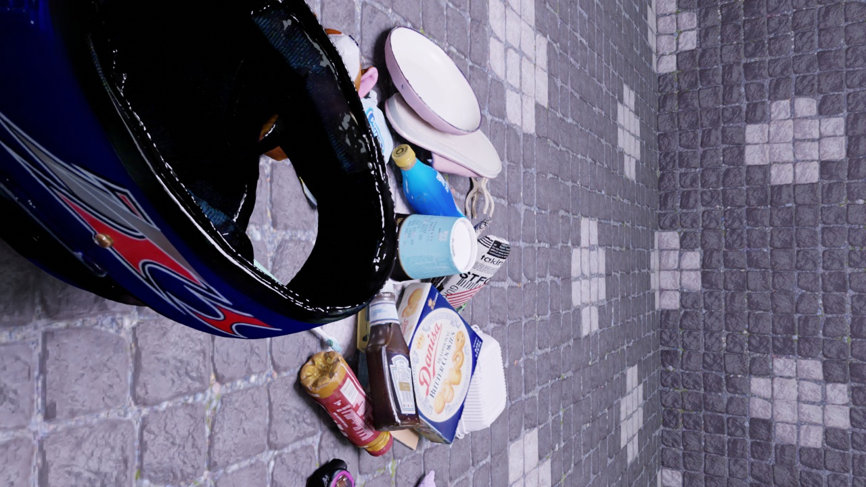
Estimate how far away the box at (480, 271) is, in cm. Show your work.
Edge pixels: (444, 297), (506, 240)
True size ~ 13.1 cm
Size in the image = sqrt((506 - 444)**2 + (297 - 240)**2) = 84 px
Focal length ~ 620 px
Distance = focal length * true size / size in the image = 620 * 13.1 / 84 = 96.7 cm
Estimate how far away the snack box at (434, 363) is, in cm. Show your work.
Edge pixels: (427, 282), (451, 443)
True size ~ 24.5 cm
Size in the image = sqrt((451 - 427)**2 + (443 - 282)**2) = 163 px
Distance = focal length * true size / size in the image = 620 * 24.5 / 163 = 93.2 cm
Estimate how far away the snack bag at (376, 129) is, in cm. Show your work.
Edge pixels: (384, 115), (314, 206)
True size ~ 15.0 cm
Size in the image = sqrt((384 - 314)**2 + (206 - 115)**2) = 115 px
Distance = focal length * true size / size in the image = 620 * 15.0 / 115 = 80.9 cm
